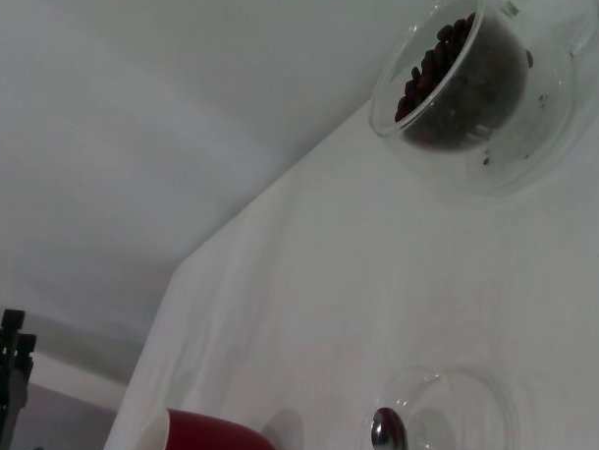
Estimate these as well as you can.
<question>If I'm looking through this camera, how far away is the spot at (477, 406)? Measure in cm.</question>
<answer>Roughly 27.0 cm</answer>
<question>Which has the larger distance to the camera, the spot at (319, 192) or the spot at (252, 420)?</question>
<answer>The spot at (319, 192)</answer>
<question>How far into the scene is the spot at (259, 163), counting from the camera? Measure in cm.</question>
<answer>Roughly 72.9 cm</answer>
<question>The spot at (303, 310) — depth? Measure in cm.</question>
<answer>Roughly 48.2 cm</answer>
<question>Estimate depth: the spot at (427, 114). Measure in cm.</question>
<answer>Roughly 28.5 cm</answer>
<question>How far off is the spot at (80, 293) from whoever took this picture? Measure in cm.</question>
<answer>Roughly 123.5 cm</answer>
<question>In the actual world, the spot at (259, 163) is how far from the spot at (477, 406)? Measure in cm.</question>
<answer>Roughly 50.3 cm</answer>
